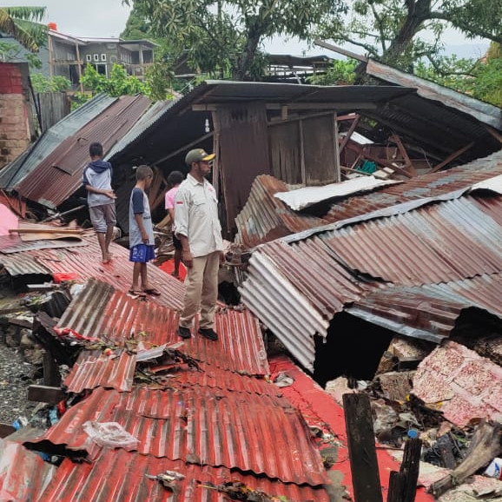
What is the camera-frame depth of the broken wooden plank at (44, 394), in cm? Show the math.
Edges: (27, 392), (65, 396)
Real span across the line of sight ~ 24.4 cm
Span in the image = sqrt((65 - 27)**2 + (396 - 392)**2) = 38 px
Focal length ~ 560 px
Distance from the camera = focal length * real span / span in the image = 560 * 24.4 / 38 = 359.6 cm
